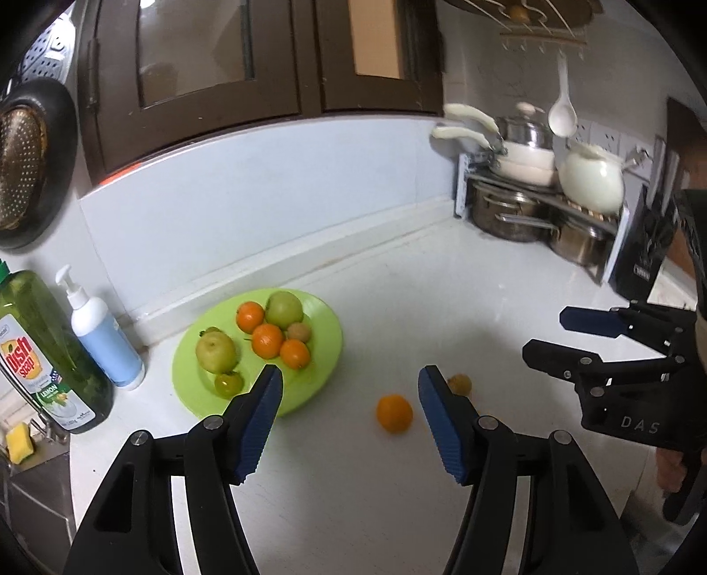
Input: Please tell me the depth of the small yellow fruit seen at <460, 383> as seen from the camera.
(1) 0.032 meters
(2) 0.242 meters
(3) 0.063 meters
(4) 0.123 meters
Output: 2
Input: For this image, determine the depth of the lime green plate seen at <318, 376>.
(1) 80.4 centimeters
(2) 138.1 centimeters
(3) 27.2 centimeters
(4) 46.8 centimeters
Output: 3
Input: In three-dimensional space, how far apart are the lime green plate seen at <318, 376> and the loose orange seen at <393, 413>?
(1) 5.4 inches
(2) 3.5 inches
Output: 2
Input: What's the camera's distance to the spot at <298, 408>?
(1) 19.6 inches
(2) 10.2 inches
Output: 2
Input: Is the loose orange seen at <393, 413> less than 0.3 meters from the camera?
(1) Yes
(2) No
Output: 1
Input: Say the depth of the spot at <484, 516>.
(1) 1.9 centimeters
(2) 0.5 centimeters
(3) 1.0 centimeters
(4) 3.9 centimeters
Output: 4
